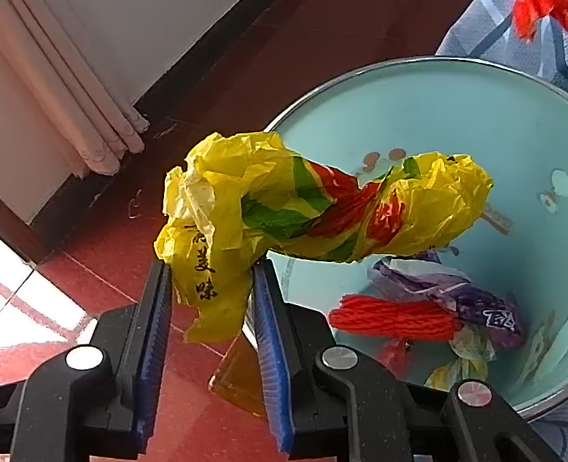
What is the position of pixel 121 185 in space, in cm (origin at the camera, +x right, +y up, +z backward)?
(-44.6, 12.1, -117.7)

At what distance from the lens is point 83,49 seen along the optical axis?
2.782ft

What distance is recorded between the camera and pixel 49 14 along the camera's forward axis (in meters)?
0.732

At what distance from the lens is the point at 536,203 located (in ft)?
0.934

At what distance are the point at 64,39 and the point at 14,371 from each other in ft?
2.566

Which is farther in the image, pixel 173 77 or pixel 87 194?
pixel 173 77

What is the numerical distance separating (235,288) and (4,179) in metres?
1.018

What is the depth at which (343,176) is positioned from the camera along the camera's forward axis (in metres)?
0.128

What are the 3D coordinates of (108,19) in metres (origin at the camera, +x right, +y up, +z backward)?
(-0.446, 0.543, -1.005)

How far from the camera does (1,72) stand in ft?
2.564

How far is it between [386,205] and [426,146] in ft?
0.684

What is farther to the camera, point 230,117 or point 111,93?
point 230,117

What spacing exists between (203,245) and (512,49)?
33.1 cm

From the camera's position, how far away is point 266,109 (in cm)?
122.3

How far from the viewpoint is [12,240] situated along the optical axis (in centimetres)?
98.6

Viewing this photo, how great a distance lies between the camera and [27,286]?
1.046 m

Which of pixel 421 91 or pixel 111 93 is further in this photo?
pixel 111 93
